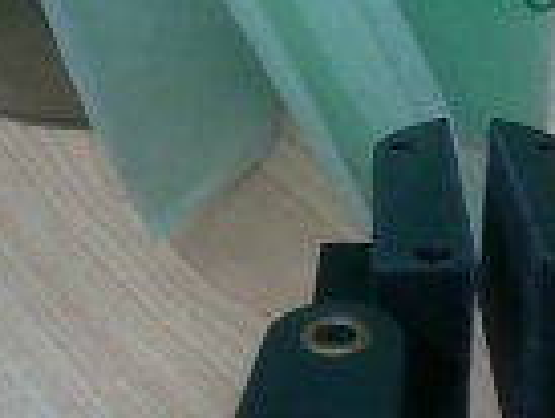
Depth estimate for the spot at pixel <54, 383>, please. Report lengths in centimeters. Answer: Approximately 15.7 cm.
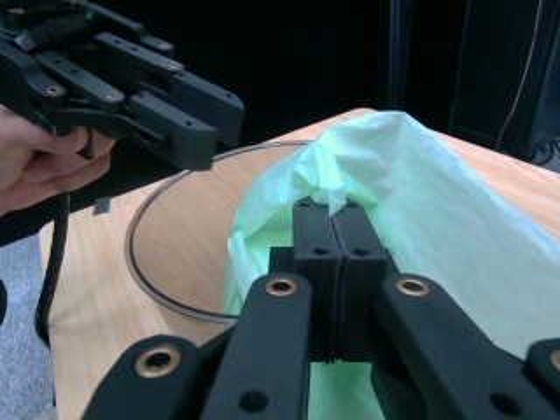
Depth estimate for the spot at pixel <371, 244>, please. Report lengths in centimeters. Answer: Approximately 8.4 cm.
